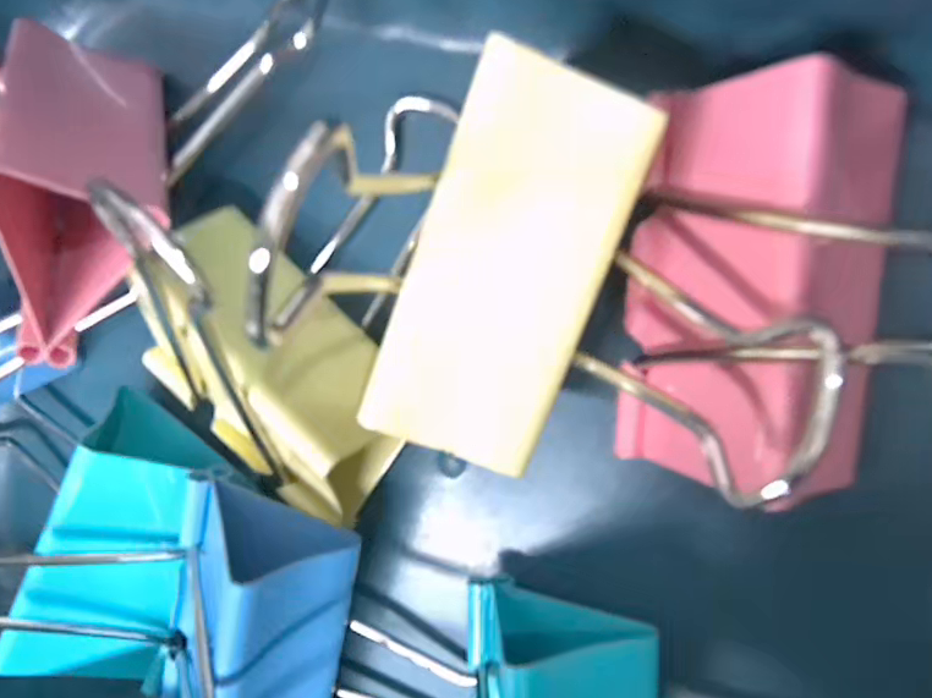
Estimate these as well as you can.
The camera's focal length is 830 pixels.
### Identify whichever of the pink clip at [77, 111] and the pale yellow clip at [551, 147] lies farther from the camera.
That's the pink clip.

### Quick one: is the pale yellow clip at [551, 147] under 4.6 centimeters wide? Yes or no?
Yes

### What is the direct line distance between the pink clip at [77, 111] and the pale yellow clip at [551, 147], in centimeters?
I'd say 8 centimeters.

